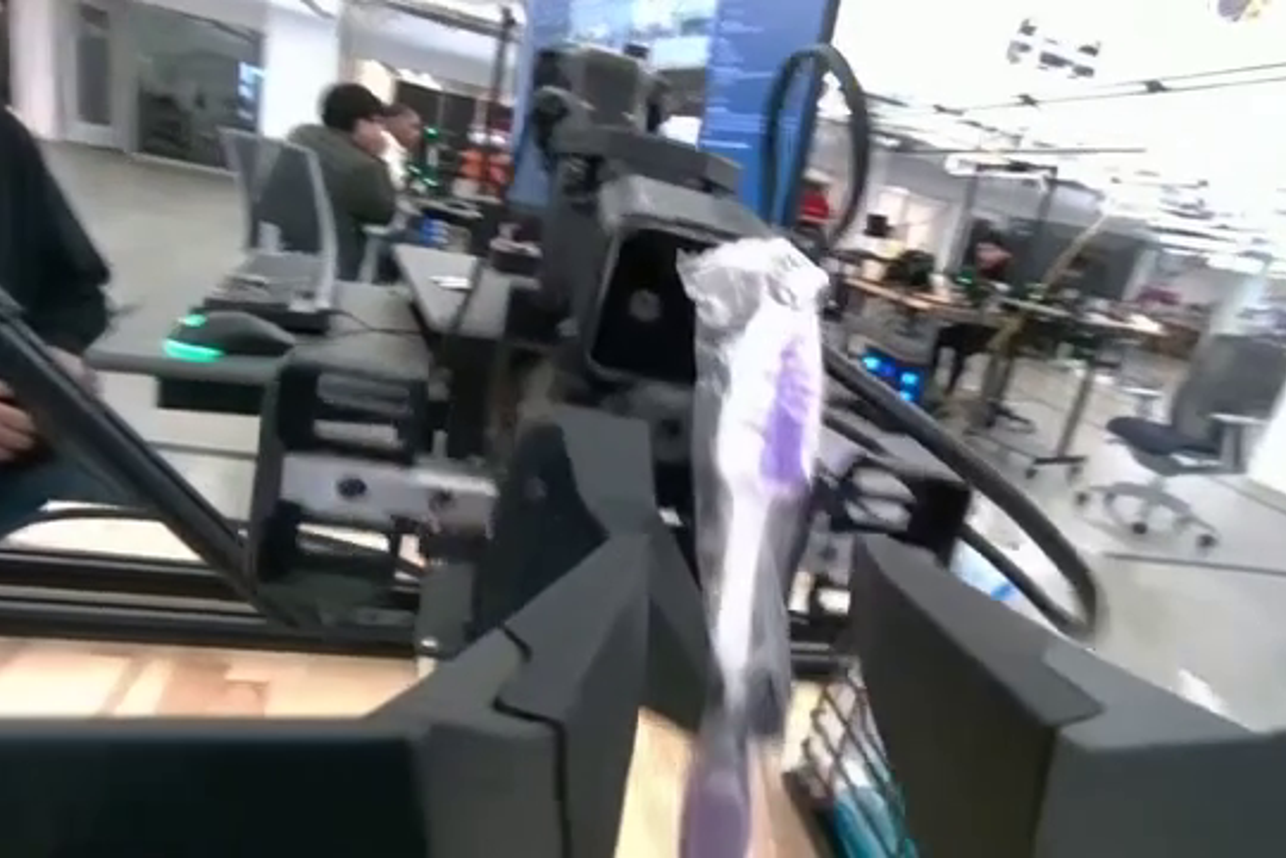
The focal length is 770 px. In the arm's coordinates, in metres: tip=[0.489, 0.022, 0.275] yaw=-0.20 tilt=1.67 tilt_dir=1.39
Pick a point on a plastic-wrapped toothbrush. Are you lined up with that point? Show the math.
Plastic-wrapped toothbrush: at (748, 454)
Spot straight below the gripper: (699, 779)
Error right in the image: about -0.002 m
Error up in the image: about 0.013 m
Image right, in the arm's axes = (cos(yaw), sin(yaw)) = (cos(-0.20), sin(-0.20)) = (0.980, -0.199)
Image up, in the arm's axes = (-sin(yaw), cos(yaw)) = (0.199, 0.980)
Move = error right * image right + error up * image up = -0.002 * (0.980, -0.199) + 0.013 * (0.199, 0.980) = (0.001, 0.013) m
New position = tip + move = (0.489, 0.022) + (0.001, 0.013) = (0.490, 0.035) m
Length of the move = sqrt(0.001^2 + 0.013^2) = 0.013 m
Lined up (within 0.02 m)? 0.013 < 0.02, so yes
